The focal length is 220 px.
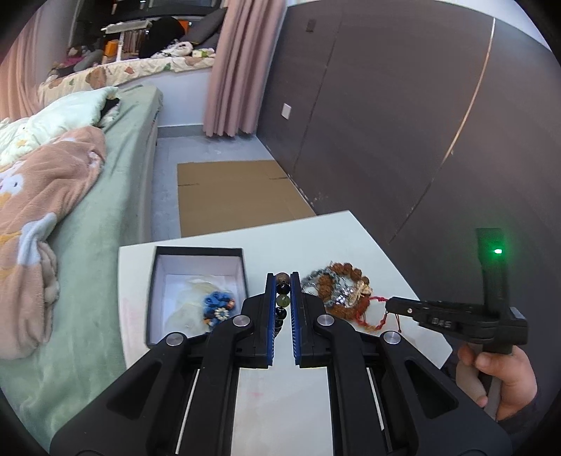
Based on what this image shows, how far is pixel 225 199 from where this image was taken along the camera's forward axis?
3.524 feet

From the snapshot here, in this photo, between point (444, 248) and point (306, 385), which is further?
point (444, 248)

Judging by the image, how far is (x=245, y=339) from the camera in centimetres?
7.0

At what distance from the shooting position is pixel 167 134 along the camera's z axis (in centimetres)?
142.3

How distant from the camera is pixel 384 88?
2.089 ft

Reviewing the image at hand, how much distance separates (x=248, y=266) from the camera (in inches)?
11.89

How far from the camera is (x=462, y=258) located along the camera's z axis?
48.3cm

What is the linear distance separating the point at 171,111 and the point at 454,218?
1795 millimetres

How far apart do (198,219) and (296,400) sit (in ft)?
2.881

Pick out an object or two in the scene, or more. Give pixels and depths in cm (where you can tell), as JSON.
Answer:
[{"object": "square black box", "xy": [196, 294], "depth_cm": 24.4}, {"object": "round-bead bracelet", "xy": [282, 298]}]

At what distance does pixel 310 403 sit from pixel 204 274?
0.684 ft

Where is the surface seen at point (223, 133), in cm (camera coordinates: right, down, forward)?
(-47.4, -75.5, 162.2)

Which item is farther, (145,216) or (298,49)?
(298,49)

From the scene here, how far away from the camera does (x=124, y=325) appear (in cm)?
18.6

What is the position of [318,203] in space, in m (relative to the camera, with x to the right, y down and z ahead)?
(0.200, -0.114, 1.127)

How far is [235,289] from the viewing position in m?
0.266

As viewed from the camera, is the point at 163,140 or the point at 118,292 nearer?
the point at 118,292

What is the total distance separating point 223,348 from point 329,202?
1029 millimetres
